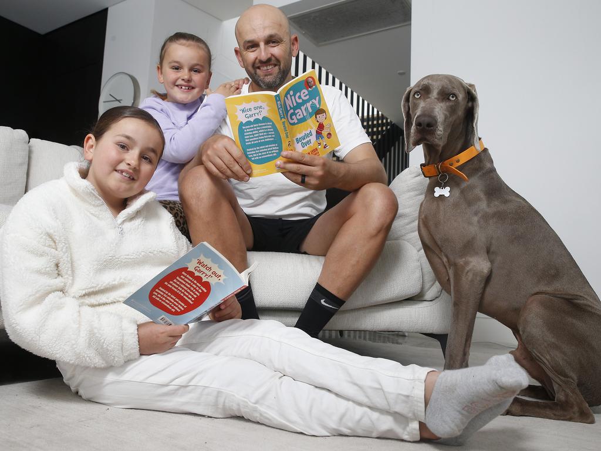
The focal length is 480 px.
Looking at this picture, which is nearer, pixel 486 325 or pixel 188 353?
pixel 188 353

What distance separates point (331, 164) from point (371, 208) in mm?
194

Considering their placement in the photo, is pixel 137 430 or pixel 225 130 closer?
pixel 137 430

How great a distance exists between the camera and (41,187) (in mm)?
1089

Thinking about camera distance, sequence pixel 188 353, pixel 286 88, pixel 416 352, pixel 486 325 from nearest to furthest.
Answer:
1. pixel 188 353
2. pixel 286 88
3. pixel 416 352
4. pixel 486 325

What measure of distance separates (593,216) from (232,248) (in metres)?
2.15

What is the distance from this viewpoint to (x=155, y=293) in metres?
0.97

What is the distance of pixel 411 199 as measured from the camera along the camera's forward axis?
186 cm

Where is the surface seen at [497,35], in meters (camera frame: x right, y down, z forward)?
(1.20, -1.15, 2.95)

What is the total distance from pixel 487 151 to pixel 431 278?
486mm

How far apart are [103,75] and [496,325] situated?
4.13 m

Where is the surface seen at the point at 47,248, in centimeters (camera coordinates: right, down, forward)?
(-53, 5, 101)

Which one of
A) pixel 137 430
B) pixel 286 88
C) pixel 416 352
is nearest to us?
pixel 137 430

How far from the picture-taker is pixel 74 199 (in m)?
1.12

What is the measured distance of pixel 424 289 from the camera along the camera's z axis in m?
1.72

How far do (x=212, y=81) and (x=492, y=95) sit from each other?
2903mm

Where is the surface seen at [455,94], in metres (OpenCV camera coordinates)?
(0.46, -0.39, 1.45)

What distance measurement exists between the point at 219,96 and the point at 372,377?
1.16 metres

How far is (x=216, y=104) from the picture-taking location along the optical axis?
5.44ft

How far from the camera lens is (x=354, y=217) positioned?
1408mm

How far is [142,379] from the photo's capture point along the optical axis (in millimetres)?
1006

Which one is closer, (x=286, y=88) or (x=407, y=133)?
(x=286, y=88)

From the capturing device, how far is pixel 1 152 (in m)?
2.01
